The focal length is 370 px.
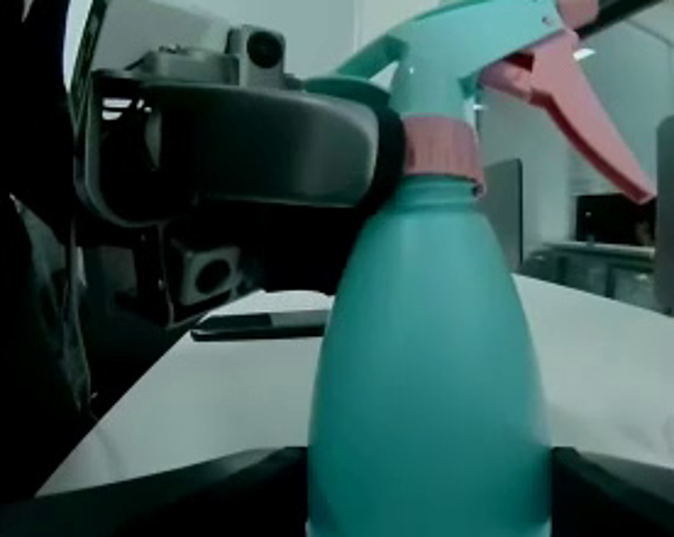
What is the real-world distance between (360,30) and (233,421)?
179.5 cm

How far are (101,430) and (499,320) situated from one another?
0.27 meters

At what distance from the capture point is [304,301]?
607 millimetres

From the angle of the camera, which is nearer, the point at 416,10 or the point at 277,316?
the point at 277,316

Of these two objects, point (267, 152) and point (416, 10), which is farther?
point (416, 10)

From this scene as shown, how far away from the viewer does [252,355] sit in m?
0.37

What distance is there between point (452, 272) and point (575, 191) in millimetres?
1829

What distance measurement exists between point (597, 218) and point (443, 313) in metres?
1.77

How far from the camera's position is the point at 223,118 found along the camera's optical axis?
0.09 metres

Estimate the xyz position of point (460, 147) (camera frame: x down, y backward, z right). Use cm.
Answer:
(-2.9, -8.1, 2.8)

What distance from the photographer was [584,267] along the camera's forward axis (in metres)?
1.49

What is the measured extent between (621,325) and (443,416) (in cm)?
40.9

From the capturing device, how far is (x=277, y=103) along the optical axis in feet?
0.27

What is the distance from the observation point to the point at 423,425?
0.07 meters

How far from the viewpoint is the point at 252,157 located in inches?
3.51

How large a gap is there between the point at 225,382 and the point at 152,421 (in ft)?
0.24

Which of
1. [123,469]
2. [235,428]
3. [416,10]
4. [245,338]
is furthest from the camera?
[416,10]

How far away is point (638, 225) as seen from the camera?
115.9 cm

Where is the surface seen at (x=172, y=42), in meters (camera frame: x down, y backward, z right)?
(-0.093, -0.142, -0.073)

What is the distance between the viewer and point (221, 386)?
0.978ft

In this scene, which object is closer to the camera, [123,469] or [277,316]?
[123,469]

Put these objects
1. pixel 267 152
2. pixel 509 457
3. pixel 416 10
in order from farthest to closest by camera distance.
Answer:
pixel 416 10
pixel 267 152
pixel 509 457

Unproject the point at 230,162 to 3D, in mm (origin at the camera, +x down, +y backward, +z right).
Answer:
(-27, -93, -27)
